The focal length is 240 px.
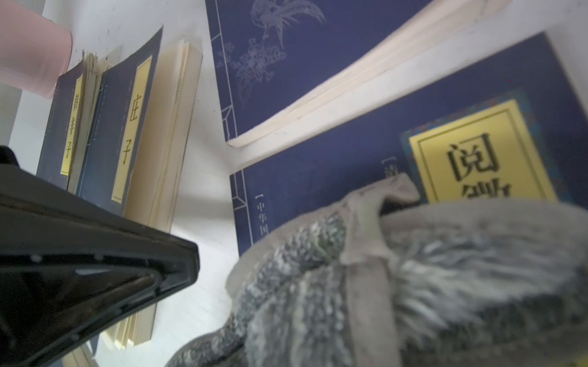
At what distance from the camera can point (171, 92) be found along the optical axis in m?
0.160

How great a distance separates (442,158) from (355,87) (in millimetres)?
46

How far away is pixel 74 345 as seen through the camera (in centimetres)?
8.0

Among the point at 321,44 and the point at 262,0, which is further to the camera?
the point at 262,0

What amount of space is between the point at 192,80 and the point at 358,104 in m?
0.123

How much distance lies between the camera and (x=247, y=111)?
0.437 ft

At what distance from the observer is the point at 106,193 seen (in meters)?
0.163

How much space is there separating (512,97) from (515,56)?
0.013 m

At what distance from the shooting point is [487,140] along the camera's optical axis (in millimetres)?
83

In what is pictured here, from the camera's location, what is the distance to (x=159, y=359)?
14.0cm

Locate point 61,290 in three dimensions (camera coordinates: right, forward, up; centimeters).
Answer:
(-9.2, 8.9, -3.9)

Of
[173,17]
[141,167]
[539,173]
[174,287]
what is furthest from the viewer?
[173,17]

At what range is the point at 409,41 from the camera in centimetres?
9.7

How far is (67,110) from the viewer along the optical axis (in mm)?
220

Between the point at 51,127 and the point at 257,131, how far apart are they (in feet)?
0.880

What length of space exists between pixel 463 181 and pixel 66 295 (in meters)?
0.150

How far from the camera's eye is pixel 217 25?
159mm

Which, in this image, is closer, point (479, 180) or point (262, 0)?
point (479, 180)

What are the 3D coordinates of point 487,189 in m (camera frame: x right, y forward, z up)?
(0.061, 0.081, -0.002)

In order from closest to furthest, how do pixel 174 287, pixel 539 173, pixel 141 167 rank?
pixel 539 173
pixel 174 287
pixel 141 167

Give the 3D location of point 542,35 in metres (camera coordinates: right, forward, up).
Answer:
(0.078, 0.083, 0.043)
